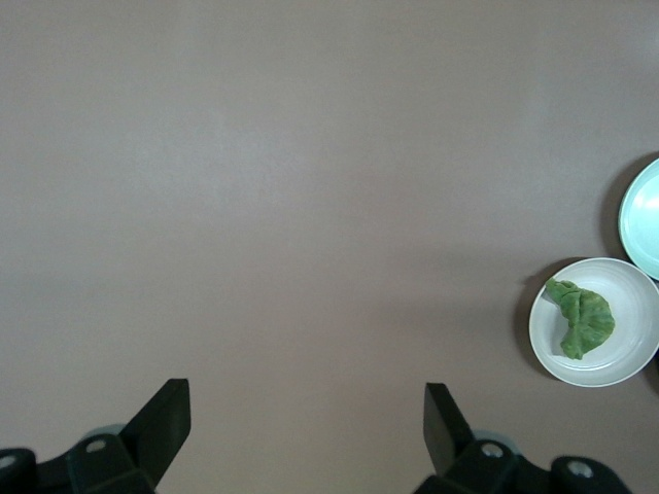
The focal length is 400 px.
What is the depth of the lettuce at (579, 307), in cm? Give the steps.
Physical size ≈ 11.0 cm
Edges: (572, 282), (592, 349)
Size in the image = √((592 − 572)² + (349 − 282)²) = 70 px
Distance = focal length × physical size ÷ size in the image = 400 × 11.0 ÷ 70 = 62.9 cm
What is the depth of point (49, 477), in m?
0.104
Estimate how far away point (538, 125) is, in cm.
58.4
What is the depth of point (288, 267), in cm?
61.9
